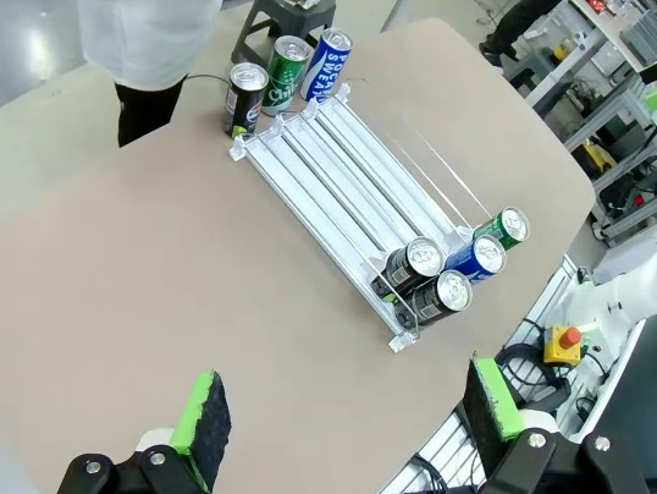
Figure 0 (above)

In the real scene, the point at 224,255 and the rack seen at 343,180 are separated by 223 millimeters, point to point.
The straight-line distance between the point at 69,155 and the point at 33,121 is 260 millimeters.
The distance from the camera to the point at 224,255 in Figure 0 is 578 millimeters.
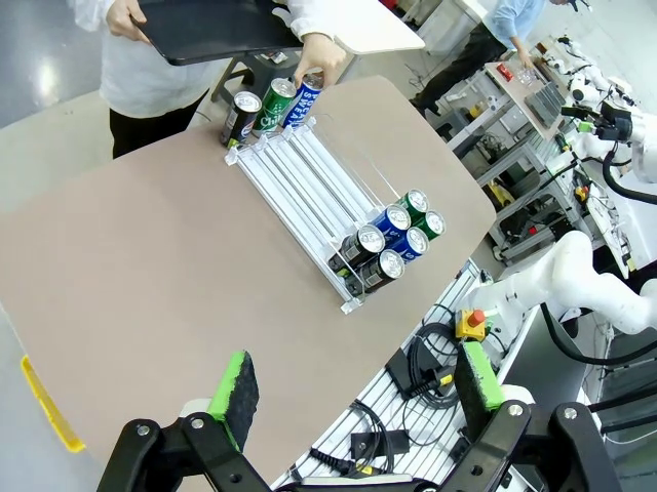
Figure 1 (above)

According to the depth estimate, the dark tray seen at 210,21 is 639 millimeters from the camera.
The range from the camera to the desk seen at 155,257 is 552 millimeters.
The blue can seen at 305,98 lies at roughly 729 millimeters from the camera.
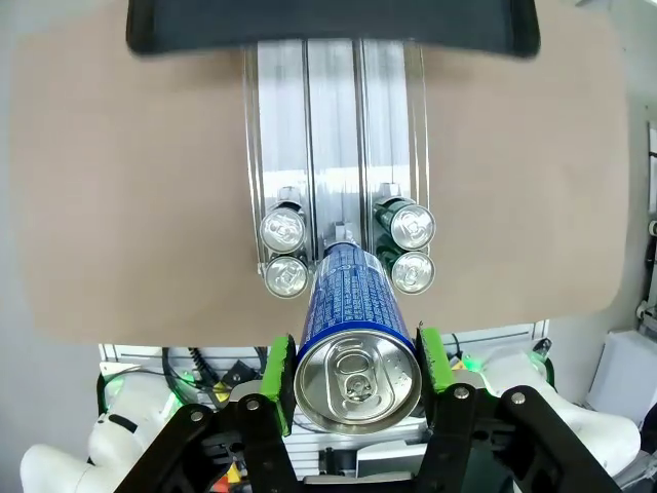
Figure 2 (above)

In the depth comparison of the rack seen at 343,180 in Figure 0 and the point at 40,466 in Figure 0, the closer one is the point at 40,466 in Figure 0.
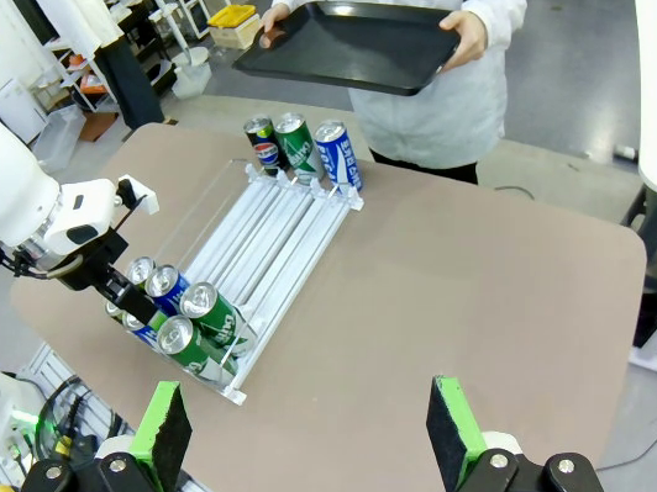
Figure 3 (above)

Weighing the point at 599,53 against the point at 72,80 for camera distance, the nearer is the point at 599,53.
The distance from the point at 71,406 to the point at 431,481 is 762 millimeters.
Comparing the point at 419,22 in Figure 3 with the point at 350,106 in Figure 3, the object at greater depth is the point at 350,106 in Figure 3.
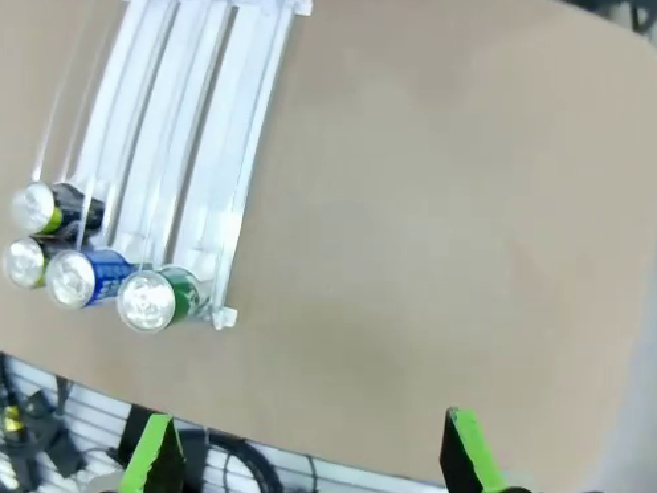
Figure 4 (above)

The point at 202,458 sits 646 millimeters from the camera.
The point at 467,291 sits 501 millimeters from the camera.
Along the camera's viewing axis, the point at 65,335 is 524 millimeters out.
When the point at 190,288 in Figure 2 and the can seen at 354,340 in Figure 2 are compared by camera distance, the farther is the point at 190,288 in Figure 2.
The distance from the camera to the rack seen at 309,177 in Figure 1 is 766 millimeters.
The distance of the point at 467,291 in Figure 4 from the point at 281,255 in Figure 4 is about 202 millimeters.
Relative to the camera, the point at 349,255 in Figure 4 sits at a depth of 508 millimeters.
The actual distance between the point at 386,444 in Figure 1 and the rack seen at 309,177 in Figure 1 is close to 604 millimeters.
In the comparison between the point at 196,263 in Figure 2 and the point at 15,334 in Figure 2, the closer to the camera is the point at 196,263 in Figure 2.
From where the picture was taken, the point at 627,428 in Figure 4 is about 1362 millimeters away.
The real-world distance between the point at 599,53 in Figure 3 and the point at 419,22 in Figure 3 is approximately 2274 millimeters.
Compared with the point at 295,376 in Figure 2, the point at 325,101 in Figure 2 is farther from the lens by 363 millimeters.
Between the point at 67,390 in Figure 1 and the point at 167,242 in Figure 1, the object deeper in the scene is the point at 167,242 in Figure 1.
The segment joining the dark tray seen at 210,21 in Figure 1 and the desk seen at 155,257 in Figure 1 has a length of 495 millimeters.
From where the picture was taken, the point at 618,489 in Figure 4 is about 1356 millimeters away.
